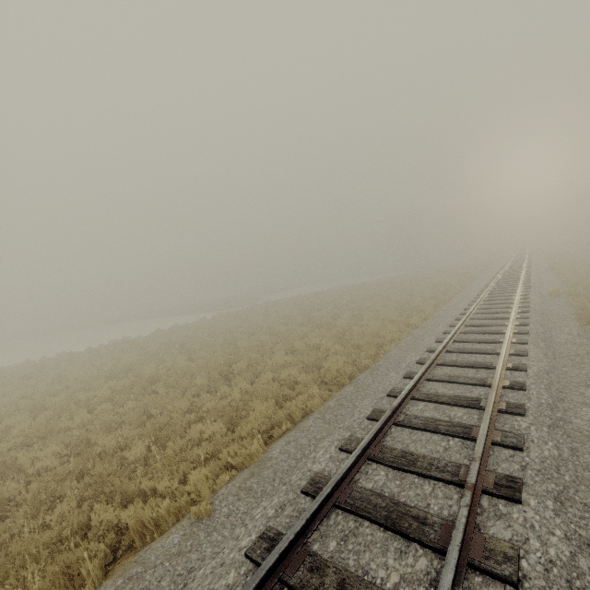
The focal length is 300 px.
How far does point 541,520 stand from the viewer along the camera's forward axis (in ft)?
10.7

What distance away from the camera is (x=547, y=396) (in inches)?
225

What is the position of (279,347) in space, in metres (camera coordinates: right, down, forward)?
(-0.72, 2.46, 13.92)

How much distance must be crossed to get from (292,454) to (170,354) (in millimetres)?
13020

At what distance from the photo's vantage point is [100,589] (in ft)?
11.8

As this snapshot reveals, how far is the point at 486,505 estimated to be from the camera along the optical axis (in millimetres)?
3555

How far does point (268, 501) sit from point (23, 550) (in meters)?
3.55

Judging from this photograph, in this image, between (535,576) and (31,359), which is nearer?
(535,576)

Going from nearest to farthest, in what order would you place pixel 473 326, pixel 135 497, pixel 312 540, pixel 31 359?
pixel 312 540 < pixel 135 497 < pixel 473 326 < pixel 31 359

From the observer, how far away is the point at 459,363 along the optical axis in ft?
25.5

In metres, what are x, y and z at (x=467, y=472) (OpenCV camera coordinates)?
(2.36, 2.43, 4.03)

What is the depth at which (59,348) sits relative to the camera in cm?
3300

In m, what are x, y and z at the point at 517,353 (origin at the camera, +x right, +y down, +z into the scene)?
(5.90, 1.55, 7.82)

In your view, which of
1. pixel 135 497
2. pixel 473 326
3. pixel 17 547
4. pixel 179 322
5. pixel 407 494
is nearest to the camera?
pixel 407 494

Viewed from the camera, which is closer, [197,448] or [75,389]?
[197,448]

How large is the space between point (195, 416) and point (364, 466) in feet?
18.1

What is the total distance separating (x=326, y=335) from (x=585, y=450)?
11.4m

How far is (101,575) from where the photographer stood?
3.89m

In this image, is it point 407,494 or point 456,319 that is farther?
point 456,319

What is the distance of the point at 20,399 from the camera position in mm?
12016

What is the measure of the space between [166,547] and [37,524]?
3.04 metres

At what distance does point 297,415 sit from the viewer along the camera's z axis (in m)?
7.35
